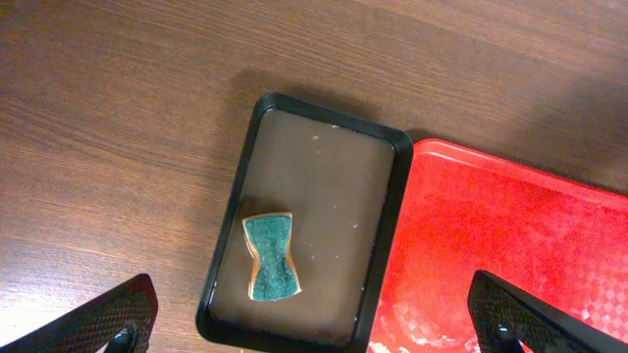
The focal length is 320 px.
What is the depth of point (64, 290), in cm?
33.8
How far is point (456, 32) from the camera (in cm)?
43.6
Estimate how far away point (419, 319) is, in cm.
39.5
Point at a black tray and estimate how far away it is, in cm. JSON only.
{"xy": [221, 332], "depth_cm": 34.0}
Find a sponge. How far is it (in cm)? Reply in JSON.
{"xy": [273, 285], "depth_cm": 34.4}
